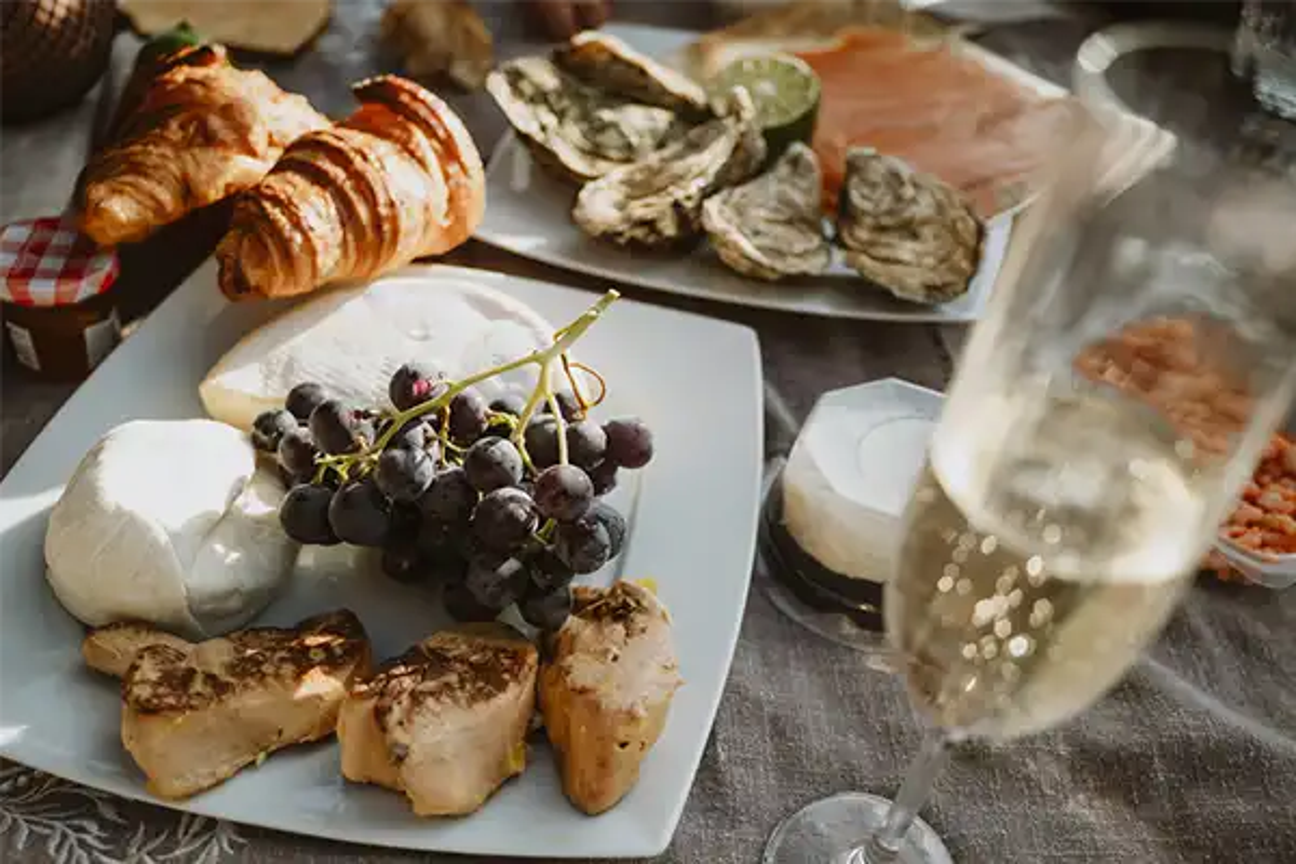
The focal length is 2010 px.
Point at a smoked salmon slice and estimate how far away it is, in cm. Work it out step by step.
Location: (929, 115)
Opposite edges: (798, 55), (1048, 152)
Apparent size = √((1048 - 798)² + (152 - 55)²) = 268 px
Physical size ≈ 14.1 cm
Depth = focal length × physical size / apparent size = 2010 × 14.1 / 268 = 105.8 cm
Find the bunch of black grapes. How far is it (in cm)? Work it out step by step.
Location: (456, 489)
Opposite edges: (253, 441), (625, 523)
Apparent size = √((625 - 253)² + (523 - 441)²) = 381 px
Physical size ≈ 13.8 cm
Depth = focal length × physical size / apparent size = 2010 × 13.8 / 381 = 72.8 cm
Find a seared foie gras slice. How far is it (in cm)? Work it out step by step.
Location: (227, 694)
Opposite edges: (122, 718), (368, 664)
Apparent size = √((368 - 122)² + (718 - 664)²) = 252 px
Physical size ≈ 8.7 cm
Depth = focal length × physical size / apparent size = 2010 × 8.7 / 252 = 69.4 cm
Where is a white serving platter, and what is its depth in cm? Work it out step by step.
Location: (700, 271)
Opposite edges: (493, 206), (994, 271)
Apparent size = √((994 - 493)² + (271 - 206)²) = 505 px
Physical size ≈ 23.6 cm
Depth = focal length × physical size / apparent size = 2010 × 23.6 / 505 = 93.9 cm
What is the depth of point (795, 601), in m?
0.80
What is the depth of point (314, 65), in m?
1.08
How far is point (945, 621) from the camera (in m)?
0.62
